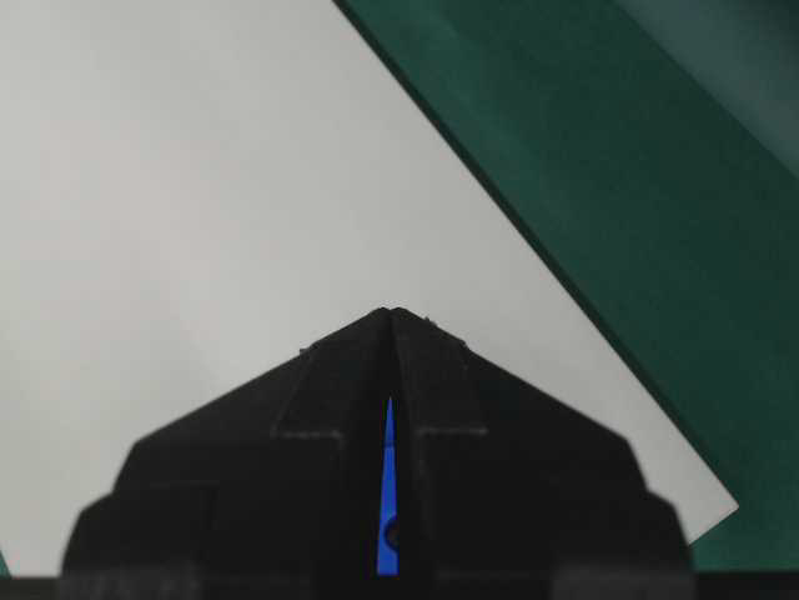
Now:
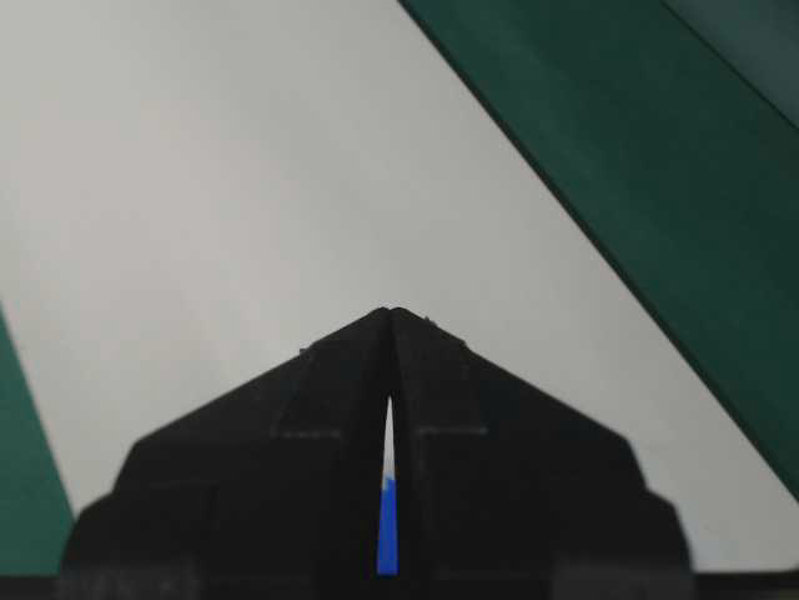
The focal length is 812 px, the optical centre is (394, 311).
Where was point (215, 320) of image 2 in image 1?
[139, 322]
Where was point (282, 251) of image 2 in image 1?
[205, 247]
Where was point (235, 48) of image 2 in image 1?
[143, 32]
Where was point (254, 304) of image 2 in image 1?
[178, 303]
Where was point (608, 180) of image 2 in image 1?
[530, 160]
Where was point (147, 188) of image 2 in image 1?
[60, 185]
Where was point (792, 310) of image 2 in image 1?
[710, 284]
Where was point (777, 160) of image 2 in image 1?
[693, 133]
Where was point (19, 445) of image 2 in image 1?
out of view
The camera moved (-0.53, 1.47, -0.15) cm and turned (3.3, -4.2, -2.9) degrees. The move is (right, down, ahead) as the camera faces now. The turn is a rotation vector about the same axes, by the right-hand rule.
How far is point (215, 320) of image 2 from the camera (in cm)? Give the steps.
Same point in image 1: (139, 322)
Lens distortion: small
Corrected for the turn = (139, 322) rotated by (-3.3, 4.2, 2.9) degrees = (201, 357)
Disparity in y = 357 - 320 = 37 px
Pixels from centre = 357 - 311 = 46 px
Depth = (focal length * move down - pixels from centre * move ahead) / disparity = (812 * 1.47 - 46 * (-0.15)) / 37 = (1193.64 - (-6.9)) / 37 = 1200.54 / 37 = 32.4 cm
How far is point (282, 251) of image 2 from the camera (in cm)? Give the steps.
Same point in image 1: (205, 247)
Lens distortion: small
Corrected for the turn = (205, 247) rotated by (-3.3, 4.2, 2.9) degrees = (270, 287)
Disparity in y = 287 - 251 = 36 px
Pixels from centre = 287 - 311 = -24 px
Depth = (focal length * move down - pixels from centre * move ahead) / disparity = (812 * 1.47 - (-24) * (-0.15)) / 36 = (1193.64 - 3.6) / 36 = 1190.04 / 36 = 33.1 cm
